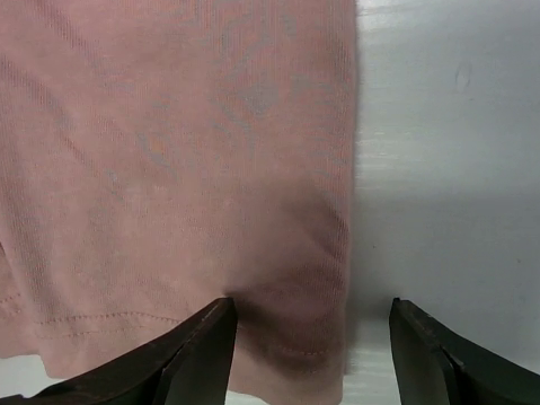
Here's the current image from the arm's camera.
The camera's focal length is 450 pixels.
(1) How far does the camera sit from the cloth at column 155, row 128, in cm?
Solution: Roughly 13.8 centimetres from the viewpoint.
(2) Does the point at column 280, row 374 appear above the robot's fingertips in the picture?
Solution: No.
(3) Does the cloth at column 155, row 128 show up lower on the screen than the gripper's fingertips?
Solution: No.
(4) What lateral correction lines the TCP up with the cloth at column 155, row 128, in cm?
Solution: Looks like 4.9 centimetres left.
